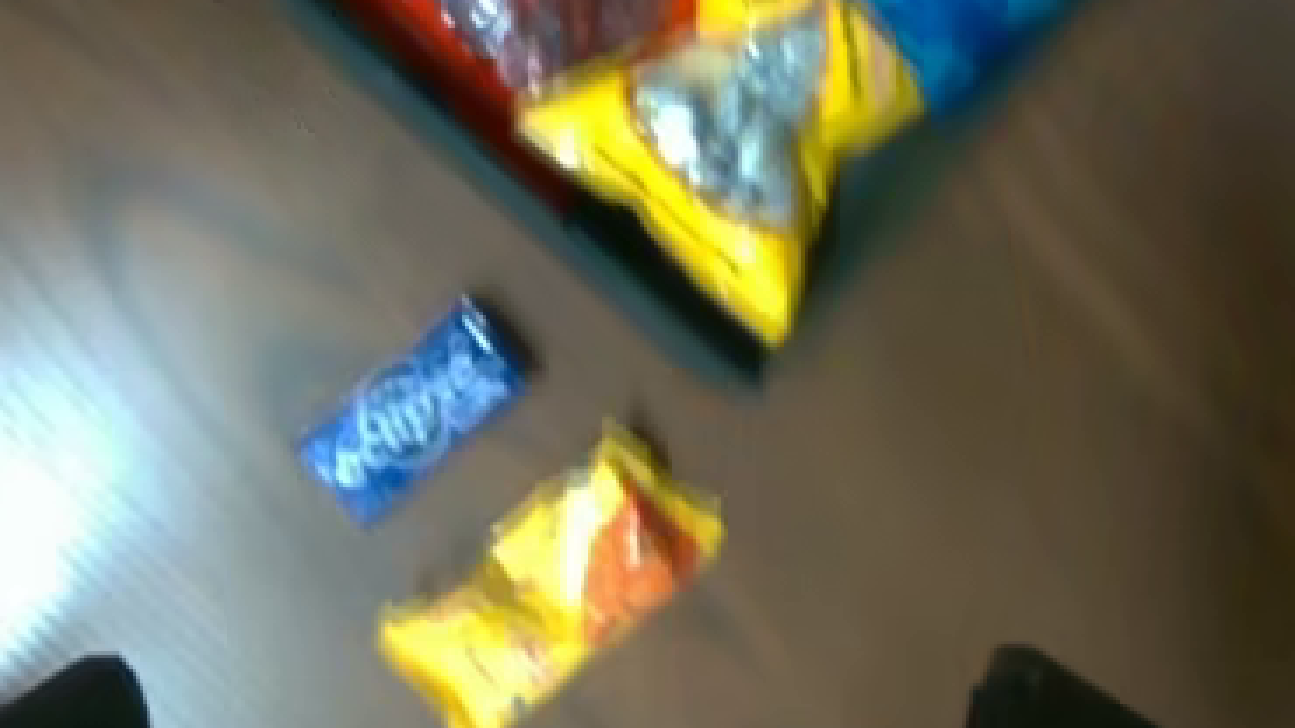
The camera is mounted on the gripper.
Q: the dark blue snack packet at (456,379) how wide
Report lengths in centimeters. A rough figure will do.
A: Maybe 4 cm.
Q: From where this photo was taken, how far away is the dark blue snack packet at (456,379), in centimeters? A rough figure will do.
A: The dark blue snack packet at (456,379) sits about 40 cm away.
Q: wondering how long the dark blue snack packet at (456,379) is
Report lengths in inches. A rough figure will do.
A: I'd put the dark blue snack packet at (456,379) at 3 in.
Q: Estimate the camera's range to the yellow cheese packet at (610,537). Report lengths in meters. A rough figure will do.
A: Depth: 0.40 m.
